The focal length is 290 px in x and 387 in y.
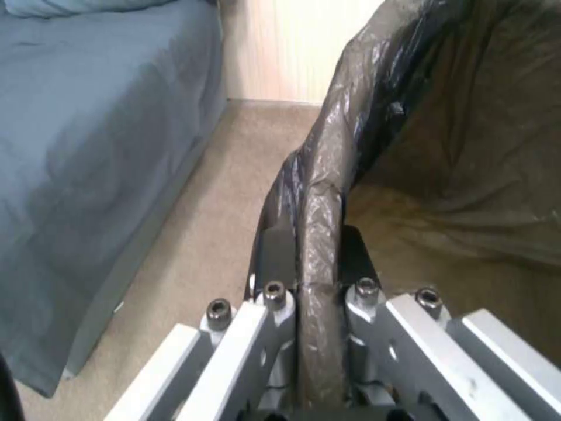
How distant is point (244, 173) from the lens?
822 mm

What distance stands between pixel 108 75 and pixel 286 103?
0.59m

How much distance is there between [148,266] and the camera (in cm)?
67.2

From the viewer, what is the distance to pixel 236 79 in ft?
3.26

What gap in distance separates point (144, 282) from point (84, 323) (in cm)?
14.8

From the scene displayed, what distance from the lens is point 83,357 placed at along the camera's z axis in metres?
0.55

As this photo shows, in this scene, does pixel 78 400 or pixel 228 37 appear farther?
pixel 228 37

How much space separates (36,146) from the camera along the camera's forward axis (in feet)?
1.37

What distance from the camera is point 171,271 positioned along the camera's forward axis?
2.165 ft

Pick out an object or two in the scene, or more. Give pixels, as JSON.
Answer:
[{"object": "trash bin", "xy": [318, 193]}]

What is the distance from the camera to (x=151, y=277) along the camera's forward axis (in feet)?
2.15

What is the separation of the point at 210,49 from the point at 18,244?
0.57m

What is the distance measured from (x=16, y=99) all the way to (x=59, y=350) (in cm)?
33.7

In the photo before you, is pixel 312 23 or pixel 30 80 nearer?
pixel 30 80

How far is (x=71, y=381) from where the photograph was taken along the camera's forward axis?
1.786ft

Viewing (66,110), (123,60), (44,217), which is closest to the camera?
(44,217)

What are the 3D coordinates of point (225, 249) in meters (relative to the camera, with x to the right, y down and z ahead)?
(-0.127, 0.060, 0.680)

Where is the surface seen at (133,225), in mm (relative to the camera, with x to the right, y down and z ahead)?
(-284, 15, 558)
